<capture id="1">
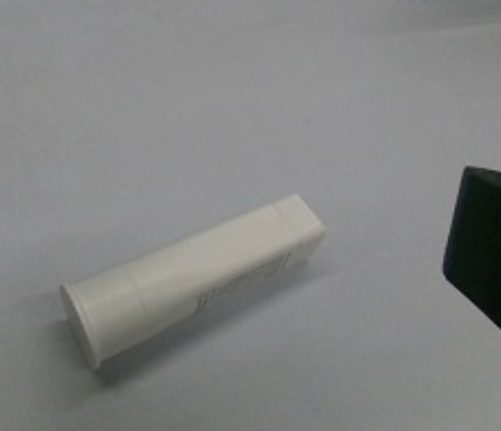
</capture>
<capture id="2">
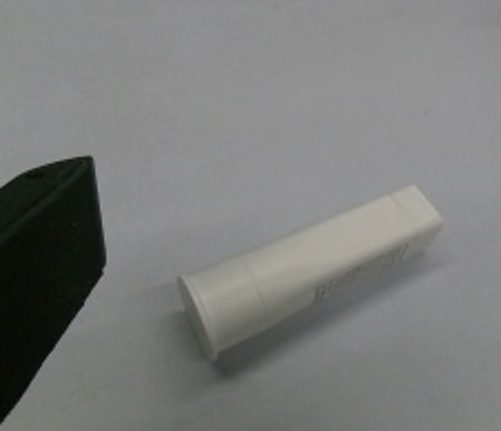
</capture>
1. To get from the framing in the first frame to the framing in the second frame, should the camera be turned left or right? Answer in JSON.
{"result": "left"}
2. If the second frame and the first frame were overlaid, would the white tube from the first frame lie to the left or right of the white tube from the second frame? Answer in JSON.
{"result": "left"}
